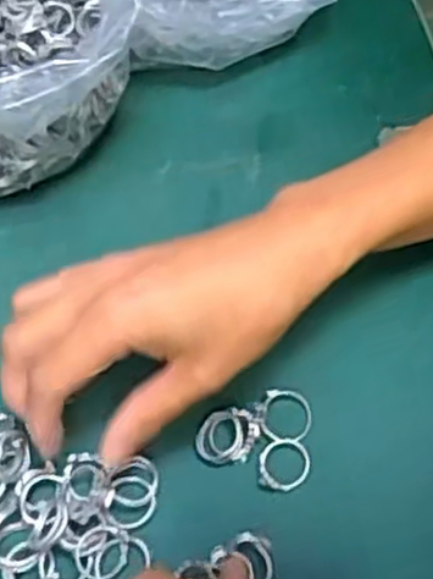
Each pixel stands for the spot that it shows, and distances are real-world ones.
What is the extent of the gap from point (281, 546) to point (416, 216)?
0.490 feet

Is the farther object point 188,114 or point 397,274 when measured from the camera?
point 188,114

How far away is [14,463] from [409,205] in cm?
20.2

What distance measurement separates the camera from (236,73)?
48.1 centimetres

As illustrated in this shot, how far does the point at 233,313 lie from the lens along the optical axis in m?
0.316

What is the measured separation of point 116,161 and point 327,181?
15.3 cm

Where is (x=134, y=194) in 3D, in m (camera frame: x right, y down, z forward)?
(-0.043, -0.052, 0.447)

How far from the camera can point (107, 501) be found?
1.169 ft

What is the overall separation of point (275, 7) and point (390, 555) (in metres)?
0.296

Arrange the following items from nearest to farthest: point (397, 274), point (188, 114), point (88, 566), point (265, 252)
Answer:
point (265, 252), point (88, 566), point (397, 274), point (188, 114)

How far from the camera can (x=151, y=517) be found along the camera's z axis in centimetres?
35.9

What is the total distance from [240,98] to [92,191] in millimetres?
103

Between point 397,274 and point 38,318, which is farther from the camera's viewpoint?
point 397,274

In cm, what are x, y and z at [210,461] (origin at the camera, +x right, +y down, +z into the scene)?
(-0.1, 7.4, 36.9)

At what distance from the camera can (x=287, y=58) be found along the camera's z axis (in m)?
0.486

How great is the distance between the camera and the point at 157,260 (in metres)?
0.317

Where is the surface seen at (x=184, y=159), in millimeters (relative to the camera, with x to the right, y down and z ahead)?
(-17, -73, 456)

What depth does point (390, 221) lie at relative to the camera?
0.333 m

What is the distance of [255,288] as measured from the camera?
1.039 ft

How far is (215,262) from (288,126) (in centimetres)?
17.6

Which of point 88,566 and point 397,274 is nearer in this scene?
point 88,566

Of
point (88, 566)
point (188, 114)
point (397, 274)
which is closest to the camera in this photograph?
point (88, 566)

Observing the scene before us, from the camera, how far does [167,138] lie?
0.464 m
